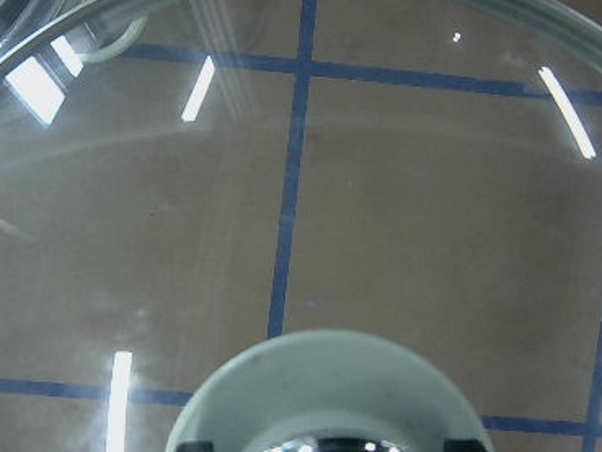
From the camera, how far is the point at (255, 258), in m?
0.494
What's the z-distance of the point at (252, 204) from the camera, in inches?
19.2
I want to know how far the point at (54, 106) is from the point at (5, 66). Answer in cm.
2.7
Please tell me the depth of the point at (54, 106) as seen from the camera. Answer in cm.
22.3
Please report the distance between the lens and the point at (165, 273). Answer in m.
0.442
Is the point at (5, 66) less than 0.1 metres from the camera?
No.
